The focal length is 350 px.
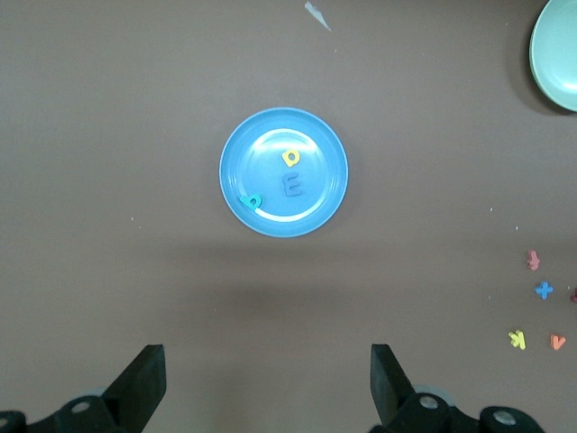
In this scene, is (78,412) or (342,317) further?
(342,317)

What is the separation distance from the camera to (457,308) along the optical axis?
607 millimetres

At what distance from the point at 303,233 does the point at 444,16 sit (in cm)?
39.8

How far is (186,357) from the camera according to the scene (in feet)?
1.976

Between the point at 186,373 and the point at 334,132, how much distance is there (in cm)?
47.9

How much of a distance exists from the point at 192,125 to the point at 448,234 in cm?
45.4

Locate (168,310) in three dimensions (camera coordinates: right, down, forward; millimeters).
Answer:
(-208, 153, 588)

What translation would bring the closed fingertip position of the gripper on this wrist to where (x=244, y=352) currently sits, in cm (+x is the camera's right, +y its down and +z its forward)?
(-7.0, 16.6, 44.0)

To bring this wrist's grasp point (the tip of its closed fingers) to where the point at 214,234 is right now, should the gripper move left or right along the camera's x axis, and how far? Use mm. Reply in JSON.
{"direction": "left", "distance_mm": 116}

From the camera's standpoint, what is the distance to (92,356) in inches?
23.47

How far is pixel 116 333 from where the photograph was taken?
0.591 metres

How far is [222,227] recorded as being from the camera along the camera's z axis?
1.871ft

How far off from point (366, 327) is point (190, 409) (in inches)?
13.55

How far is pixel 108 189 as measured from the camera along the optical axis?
55.5cm

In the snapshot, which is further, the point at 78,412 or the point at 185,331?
the point at 185,331

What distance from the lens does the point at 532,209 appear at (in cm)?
58.5

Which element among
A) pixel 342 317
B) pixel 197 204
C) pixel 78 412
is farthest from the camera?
pixel 342 317

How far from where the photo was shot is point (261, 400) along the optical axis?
619mm

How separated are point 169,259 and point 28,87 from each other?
33.5 cm

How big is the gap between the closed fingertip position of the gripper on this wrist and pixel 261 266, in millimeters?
420

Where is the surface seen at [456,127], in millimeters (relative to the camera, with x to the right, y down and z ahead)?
(266, -150, 560)

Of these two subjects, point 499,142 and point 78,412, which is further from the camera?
point 499,142

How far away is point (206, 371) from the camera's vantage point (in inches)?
23.91

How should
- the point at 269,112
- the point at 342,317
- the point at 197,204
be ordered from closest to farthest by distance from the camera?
the point at 269,112 → the point at 197,204 → the point at 342,317

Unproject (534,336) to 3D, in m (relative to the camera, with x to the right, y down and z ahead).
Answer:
(0.435, 0.207, 0.620)

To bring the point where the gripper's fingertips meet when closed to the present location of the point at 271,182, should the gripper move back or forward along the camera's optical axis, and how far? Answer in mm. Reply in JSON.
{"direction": "forward", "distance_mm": 391}

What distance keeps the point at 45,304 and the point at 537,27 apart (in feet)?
2.914
